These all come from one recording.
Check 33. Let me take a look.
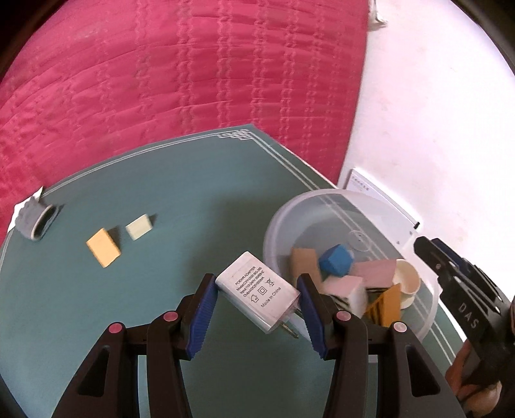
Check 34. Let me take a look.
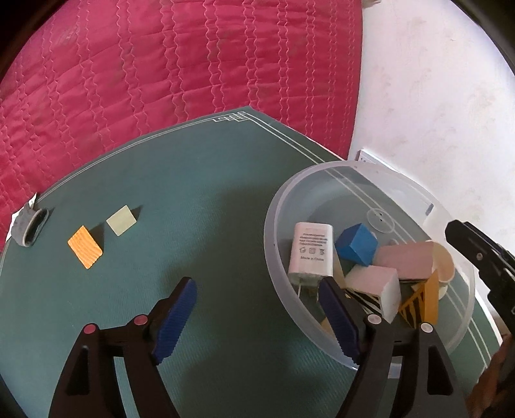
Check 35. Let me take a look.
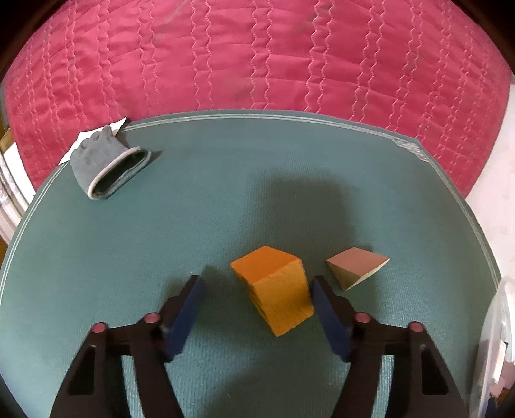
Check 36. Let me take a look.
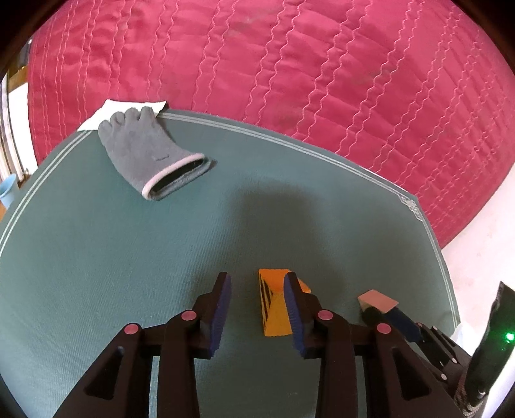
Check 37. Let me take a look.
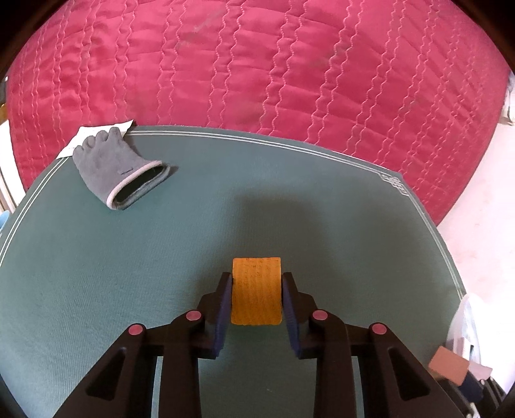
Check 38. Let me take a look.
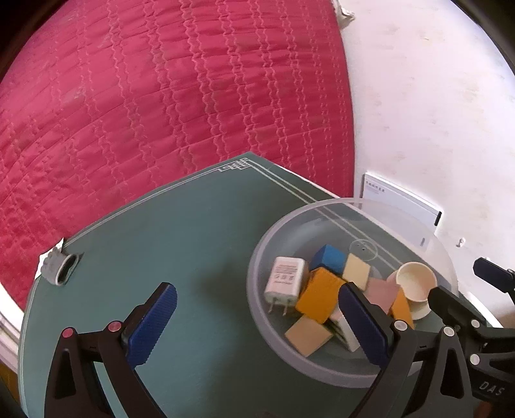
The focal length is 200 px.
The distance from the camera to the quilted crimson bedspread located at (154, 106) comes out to 379 mm.
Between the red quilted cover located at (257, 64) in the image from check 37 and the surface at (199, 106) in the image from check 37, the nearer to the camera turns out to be the red quilted cover located at (257, 64) in the image from check 37.
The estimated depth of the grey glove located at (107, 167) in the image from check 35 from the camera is 153 mm.
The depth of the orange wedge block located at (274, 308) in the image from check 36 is 130 mm.
